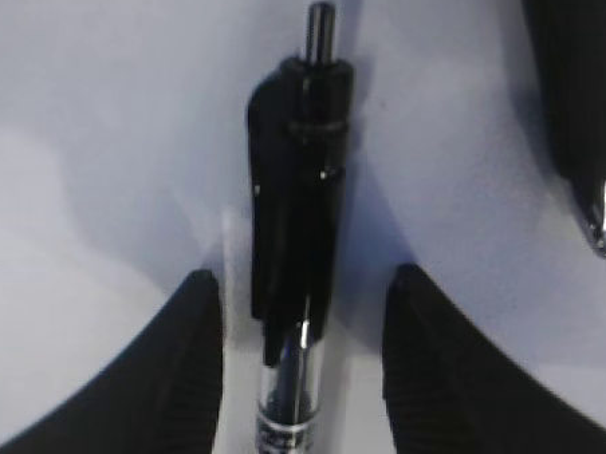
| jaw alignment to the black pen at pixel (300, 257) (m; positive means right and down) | (0.000, -0.013) |
